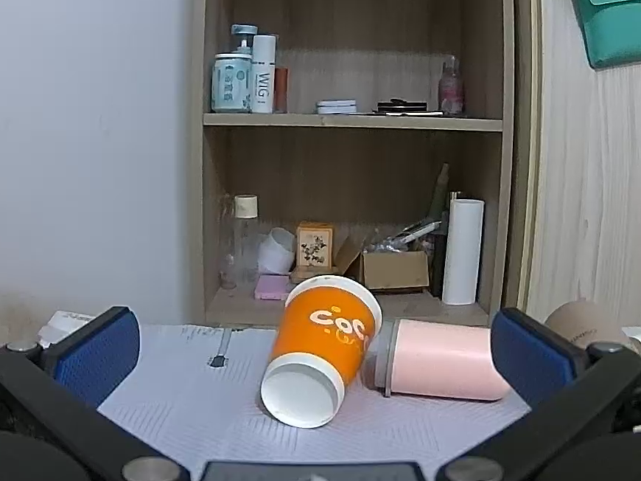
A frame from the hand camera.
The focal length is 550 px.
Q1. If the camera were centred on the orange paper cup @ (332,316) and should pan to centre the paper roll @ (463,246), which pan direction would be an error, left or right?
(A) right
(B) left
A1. B

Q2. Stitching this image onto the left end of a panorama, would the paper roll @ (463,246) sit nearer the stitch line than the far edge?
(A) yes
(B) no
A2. A

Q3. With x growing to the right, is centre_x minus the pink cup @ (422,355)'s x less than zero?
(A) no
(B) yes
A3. B

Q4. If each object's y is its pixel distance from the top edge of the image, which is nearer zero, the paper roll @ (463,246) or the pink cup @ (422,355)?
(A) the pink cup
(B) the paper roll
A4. B

